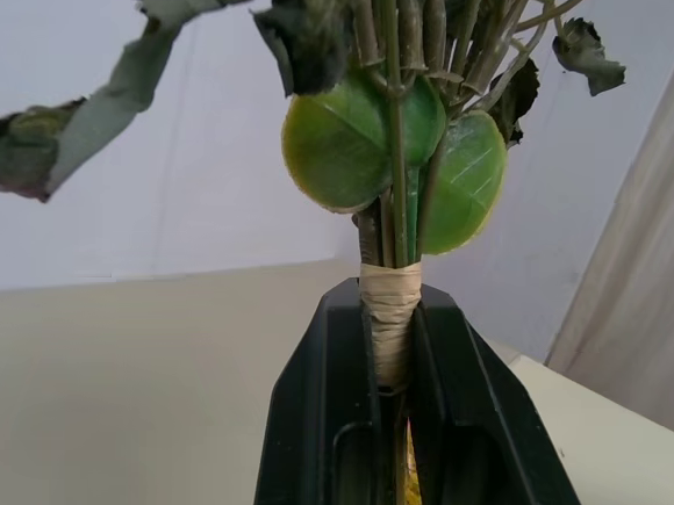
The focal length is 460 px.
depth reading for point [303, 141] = 2.9 inches
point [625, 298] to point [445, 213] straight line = 47.7 inches
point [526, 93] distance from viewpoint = 3.8 inches
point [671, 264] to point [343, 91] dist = 48.3 inches
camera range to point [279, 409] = 2.5 inches
